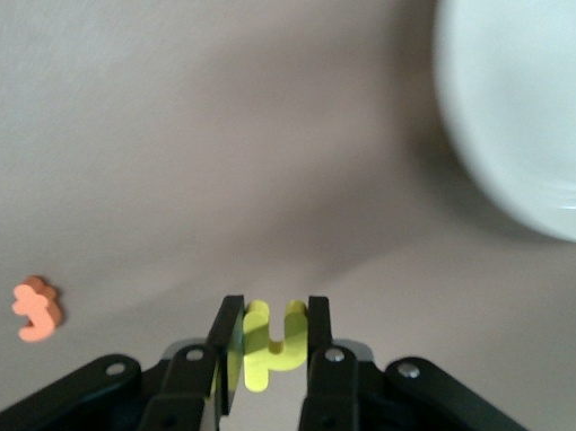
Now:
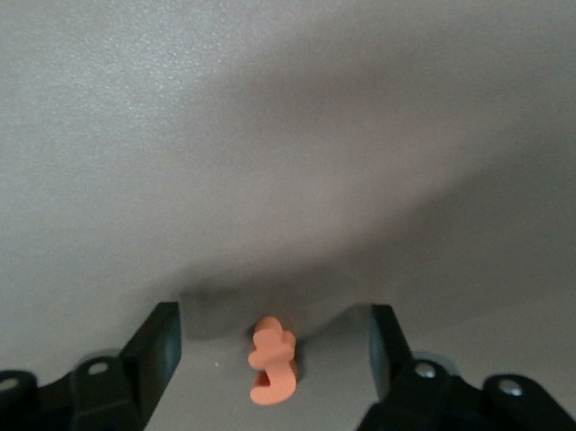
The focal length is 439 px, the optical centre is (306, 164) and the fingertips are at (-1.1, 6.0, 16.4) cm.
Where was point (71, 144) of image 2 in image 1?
out of view
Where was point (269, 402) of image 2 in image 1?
[34, 340]
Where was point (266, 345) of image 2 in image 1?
[26, 297]
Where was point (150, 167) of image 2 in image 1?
out of view
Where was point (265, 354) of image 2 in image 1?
[26, 304]
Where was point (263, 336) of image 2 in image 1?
[21, 290]
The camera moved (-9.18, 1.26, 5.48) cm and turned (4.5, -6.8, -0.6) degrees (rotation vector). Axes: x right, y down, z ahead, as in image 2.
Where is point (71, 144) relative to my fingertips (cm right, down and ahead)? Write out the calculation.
Match in image 1: out of view, so can't triangulate
Estimated depth ≈ 14.8 cm
Right of the camera = (x - centre x) * depth / focal length = (71 - 306) * 14.8 / 439 = -7.9 cm
Down from the camera = (y - centre y) * depth / focal length = (144 - 164) * 14.8 / 439 = -0.7 cm
From the fingertips = (right, down, depth) - fingertips = (-7.9, -0.7, 14.8) - (-1.1, 6.0, 16.4) = (-6.8, -6.7, -1.6) cm
Between the fingers? no
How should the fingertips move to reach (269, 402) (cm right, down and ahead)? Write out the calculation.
Match in image 1: (34, 340)
Lens distortion: small
Corrected for the turn = (34, 340) rotated by (-4.5, 6.8, 0.6) degrees = (92, 366)
Disparity in x = 92 - 269 = -177 px
Pixels from centre = 92 - 306 = -214 px
Depth = (focal length * move right - pixels from centre * move ahead) / disparity = (439 * (-9.18) - (-214) * 5.48) / (-177) = (-4030.02 - (-1172.72)) / (-177) = -2857.3 / (-177) = 16.1 cm
Right of the camera = (x - centre x) * depth / focal length = (269 - 306) * 16.1 / 439 = -1.4 cm
Down from the camera = (y - centre y) * depth / focal length = (402 - 164) * 16.1 / 439 = 8.7 cm
From the fingertips = (right, down, depth) - fingertips = (-1.4, 8.7, 16.1) - (-1.1, 6.0, 16.4) = (-0.3, 2.7, -0.3) cm
Between the fingers? no
